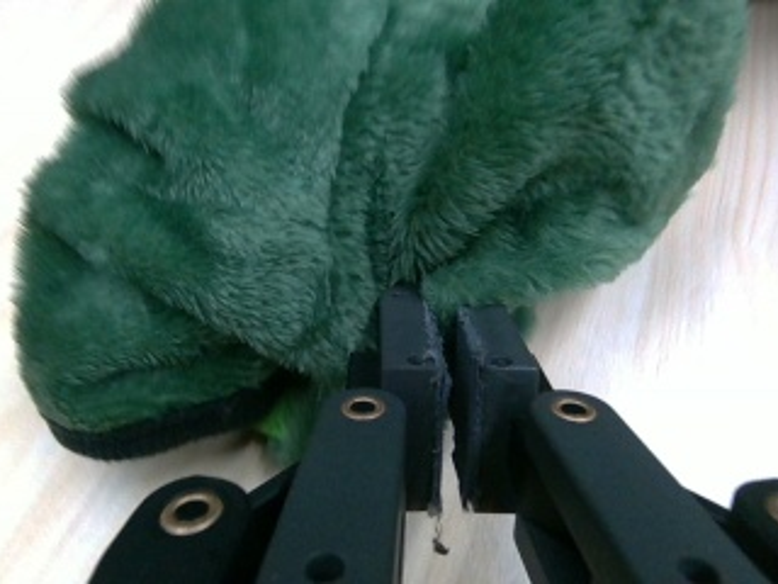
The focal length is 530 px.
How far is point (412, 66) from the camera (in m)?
0.09
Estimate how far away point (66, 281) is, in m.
0.09
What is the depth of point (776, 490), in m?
0.06
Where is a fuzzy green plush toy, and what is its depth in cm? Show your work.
Location: (327, 149)
Edges: (25, 228), (660, 228)
Apparent span = 660 - 25 = 635 px
Actual span ≈ 11.1 cm
Distance = focal length · actual span / apparent span = 530 · 11.1 / 635 = 9.3 cm
